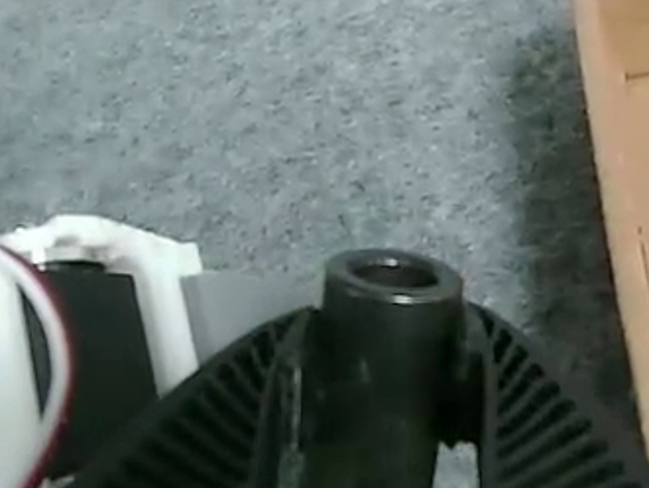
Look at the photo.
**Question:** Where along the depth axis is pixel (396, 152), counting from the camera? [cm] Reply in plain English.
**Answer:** Around 25.2 cm.

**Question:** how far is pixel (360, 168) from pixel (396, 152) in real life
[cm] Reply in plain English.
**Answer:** Around 1.1 cm.

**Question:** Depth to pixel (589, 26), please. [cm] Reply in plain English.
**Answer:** Pixel (589, 26) sits about 20.2 cm away.

